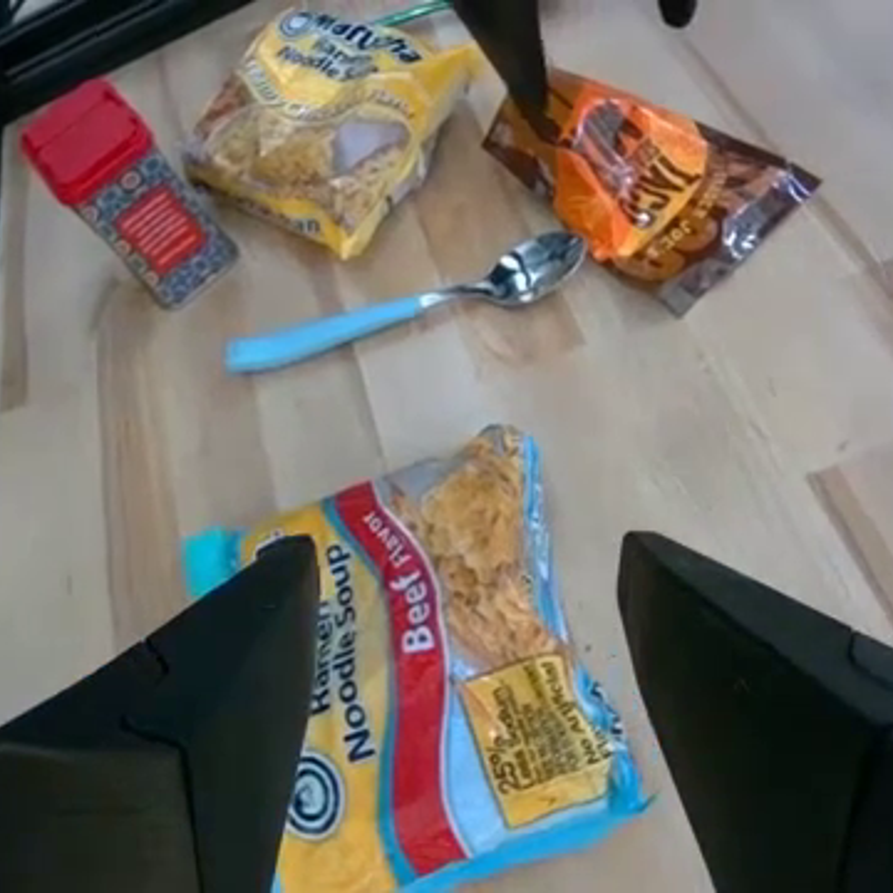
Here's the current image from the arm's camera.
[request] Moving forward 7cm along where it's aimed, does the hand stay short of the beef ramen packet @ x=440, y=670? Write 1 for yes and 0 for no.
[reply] 1
